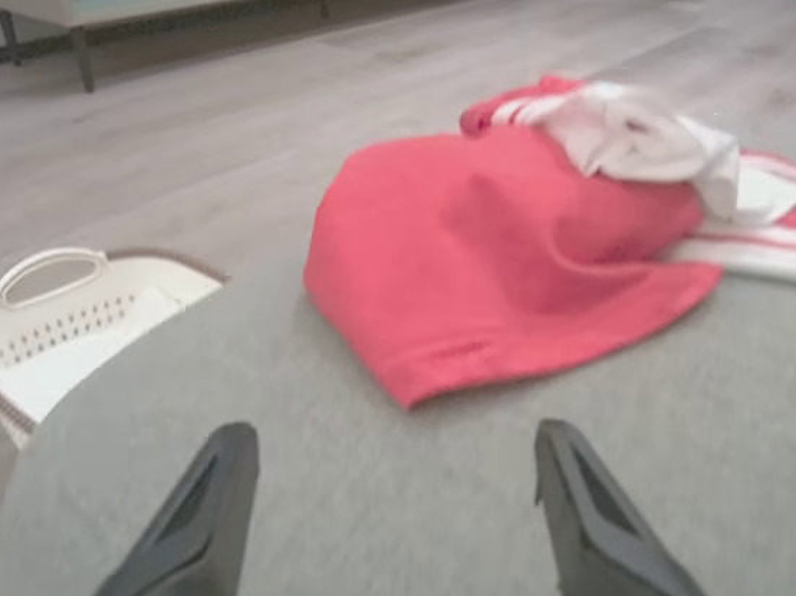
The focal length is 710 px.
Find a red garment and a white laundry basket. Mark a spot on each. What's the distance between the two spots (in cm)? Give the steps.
Red garment: at (484, 279), depth ≈ 23.9 cm
White laundry basket: at (76, 300), depth ≈ 73.8 cm
Difference across the image ≈ 36.9 cm
Depth difference = 73.8 − 23.9 = 49.9 cm
Straight-line distance = √(difference across the image² + depth difference²) = √(36.9² + 49.9²) = 62.1 cm
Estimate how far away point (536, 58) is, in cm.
194.5
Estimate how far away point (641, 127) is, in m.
0.245
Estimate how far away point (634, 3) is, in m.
2.669
